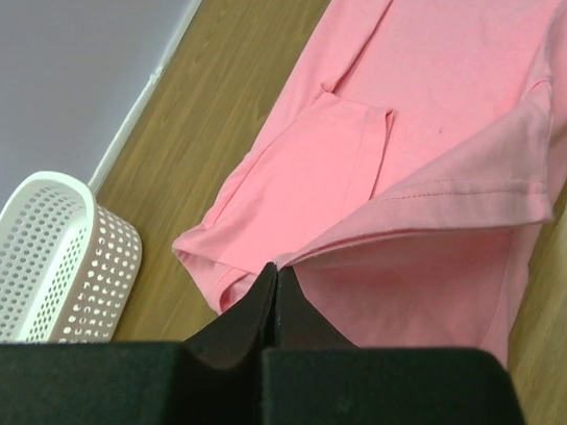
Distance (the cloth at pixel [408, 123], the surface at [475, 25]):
0.100 m
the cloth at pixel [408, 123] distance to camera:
0.345 m
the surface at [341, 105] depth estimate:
0.386 m
